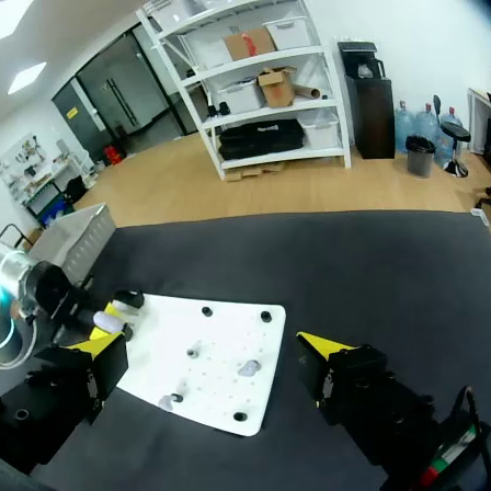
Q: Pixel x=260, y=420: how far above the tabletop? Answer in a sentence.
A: It's 0 millimeters up.
